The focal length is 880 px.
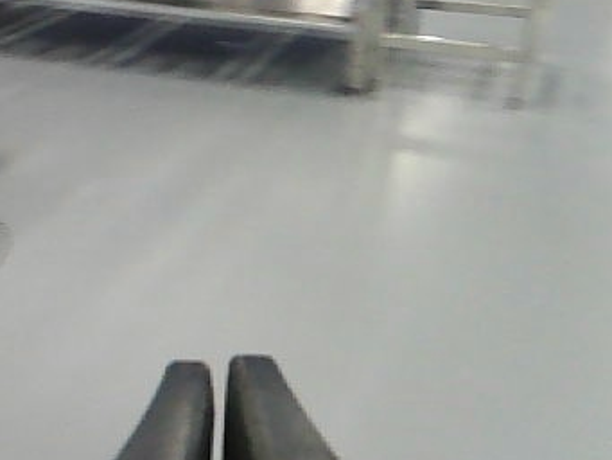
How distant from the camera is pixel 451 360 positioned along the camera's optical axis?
1723 millimetres

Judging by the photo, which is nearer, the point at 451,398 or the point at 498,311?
the point at 451,398

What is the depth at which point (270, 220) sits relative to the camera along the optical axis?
7.186 ft

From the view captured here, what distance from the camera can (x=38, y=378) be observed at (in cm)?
159.1

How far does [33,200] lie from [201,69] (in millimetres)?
1153

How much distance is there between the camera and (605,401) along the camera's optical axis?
164.6 centimetres

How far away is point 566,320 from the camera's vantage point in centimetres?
186.4

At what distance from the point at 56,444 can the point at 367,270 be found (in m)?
0.82

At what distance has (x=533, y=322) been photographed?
1.86 metres

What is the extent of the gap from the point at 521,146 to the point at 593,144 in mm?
212

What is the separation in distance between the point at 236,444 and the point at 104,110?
9.204 ft

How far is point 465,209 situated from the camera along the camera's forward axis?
2.30m

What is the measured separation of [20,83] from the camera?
3.00m

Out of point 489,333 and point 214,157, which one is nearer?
point 489,333

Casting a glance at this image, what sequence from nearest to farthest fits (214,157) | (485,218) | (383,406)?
(383,406)
(485,218)
(214,157)

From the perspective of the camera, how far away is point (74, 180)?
2.34 m

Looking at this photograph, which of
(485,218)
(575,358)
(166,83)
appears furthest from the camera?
(166,83)

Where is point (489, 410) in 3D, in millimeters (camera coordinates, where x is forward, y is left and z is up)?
(1597, -315, -313)

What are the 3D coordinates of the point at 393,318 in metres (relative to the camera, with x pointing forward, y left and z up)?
(1.833, -0.177, -0.180)

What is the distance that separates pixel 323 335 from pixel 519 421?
39.5 cm

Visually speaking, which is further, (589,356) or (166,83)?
(166,83)

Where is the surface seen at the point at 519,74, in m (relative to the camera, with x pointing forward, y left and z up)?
(2.936, -0.686, 0.503)

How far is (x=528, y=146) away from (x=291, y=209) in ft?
2.77
